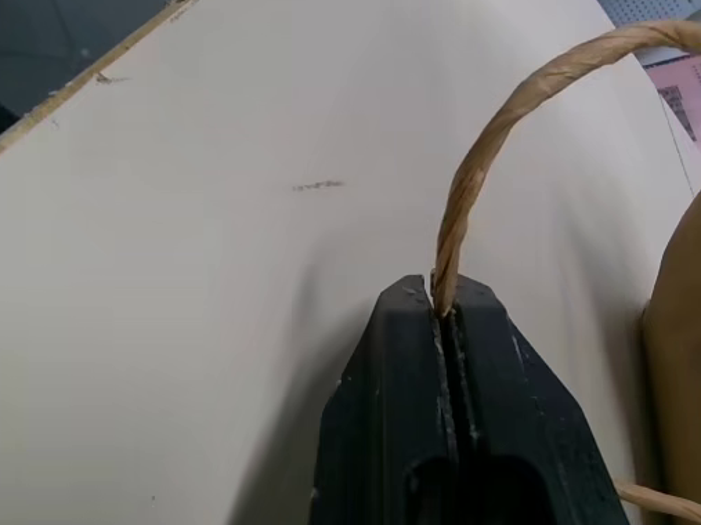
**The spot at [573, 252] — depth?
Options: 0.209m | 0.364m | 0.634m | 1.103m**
0.209m

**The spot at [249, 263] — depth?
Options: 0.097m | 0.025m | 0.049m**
0.097m

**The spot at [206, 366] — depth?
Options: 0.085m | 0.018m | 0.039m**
0.085m

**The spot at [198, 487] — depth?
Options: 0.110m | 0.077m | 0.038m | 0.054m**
0.077m

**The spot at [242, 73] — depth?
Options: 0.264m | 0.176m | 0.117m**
0.117m

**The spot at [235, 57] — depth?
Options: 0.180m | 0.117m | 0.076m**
0.117m

